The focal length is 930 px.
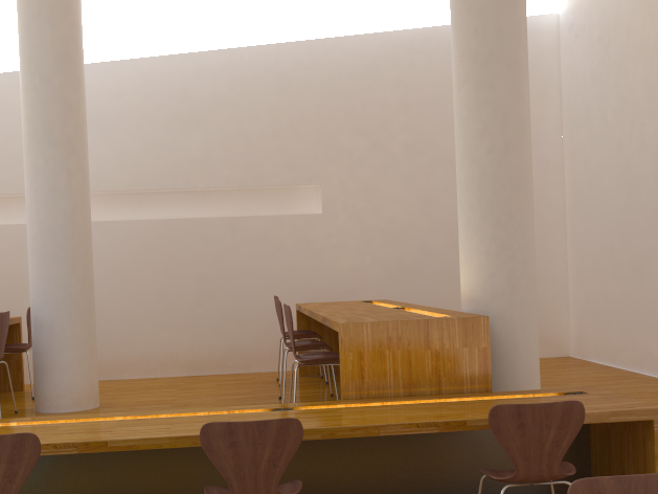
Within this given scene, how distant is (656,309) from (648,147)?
46.5 inches

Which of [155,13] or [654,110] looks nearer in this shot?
[654,110]

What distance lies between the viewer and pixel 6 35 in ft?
26.7

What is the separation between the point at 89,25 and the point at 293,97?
189 cm

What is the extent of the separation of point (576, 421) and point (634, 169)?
3867 millimetres

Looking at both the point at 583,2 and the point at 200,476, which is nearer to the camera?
the point at 200,476

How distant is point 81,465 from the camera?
14.3 feet

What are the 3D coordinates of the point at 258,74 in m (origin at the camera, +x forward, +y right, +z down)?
(8.23, -0.62, -1.51)

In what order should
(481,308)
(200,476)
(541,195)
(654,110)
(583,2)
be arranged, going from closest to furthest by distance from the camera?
1. (200,476)
2. (481,308)
3. (654,110)
4. (583,2)
5. (541,195)

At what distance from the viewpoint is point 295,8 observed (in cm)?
841

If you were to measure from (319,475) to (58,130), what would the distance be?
308cm

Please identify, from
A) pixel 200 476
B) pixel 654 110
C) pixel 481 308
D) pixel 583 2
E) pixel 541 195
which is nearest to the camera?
pixel 200 476

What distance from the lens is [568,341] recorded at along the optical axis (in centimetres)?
845

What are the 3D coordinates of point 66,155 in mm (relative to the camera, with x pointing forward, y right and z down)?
(6202, -1750, -608)

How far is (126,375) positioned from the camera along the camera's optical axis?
8.04 meters

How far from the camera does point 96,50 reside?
8.21m

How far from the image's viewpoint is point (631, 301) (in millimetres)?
7145

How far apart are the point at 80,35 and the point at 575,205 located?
444 centimetres

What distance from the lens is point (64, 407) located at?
241 inches

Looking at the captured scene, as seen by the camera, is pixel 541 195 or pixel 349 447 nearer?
pixel 349 447

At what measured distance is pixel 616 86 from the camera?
732 centimetres

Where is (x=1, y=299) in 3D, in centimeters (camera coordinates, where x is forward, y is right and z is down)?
(795, -282, 45)

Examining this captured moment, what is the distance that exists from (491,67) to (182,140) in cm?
371
